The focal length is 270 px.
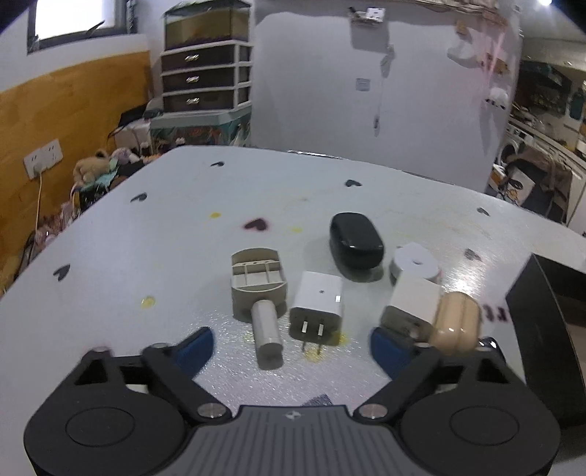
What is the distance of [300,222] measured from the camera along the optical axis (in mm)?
340

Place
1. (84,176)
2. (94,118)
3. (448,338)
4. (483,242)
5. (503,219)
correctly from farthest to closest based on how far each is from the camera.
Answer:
(94,118)
(84,176)
(503,219)
(483,242)
(448,338)

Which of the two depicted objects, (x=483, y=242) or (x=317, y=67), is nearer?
(x=483, y=242)

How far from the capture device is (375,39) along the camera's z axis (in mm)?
746

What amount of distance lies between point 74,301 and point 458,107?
1.301m

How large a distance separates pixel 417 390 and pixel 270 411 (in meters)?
0.042

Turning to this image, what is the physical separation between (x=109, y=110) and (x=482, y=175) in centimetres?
167.6

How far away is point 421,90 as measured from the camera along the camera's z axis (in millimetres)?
839

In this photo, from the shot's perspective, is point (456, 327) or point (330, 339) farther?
point (330, 339)

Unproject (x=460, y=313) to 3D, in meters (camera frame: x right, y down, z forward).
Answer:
(0.134, 0.037, 0.186)

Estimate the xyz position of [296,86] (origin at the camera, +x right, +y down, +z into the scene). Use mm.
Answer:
(17, -750, 960)

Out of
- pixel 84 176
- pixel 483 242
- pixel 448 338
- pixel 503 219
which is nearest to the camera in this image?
pixel 448 338

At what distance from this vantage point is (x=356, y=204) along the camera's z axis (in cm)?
38.2

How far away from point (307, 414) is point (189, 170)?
49.2 cm

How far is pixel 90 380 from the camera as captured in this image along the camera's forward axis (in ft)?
0.223

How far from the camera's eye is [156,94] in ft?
3.419

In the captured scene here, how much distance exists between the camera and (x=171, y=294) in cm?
24.4

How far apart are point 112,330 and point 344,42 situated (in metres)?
1.162

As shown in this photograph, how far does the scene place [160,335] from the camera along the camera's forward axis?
0.685 ft

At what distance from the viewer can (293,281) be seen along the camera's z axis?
0.868ft

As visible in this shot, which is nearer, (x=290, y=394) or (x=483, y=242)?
(x=290, y=394)

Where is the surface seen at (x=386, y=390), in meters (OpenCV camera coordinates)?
(0.026, 0.034, 0.067)

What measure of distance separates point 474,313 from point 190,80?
1.099 metres
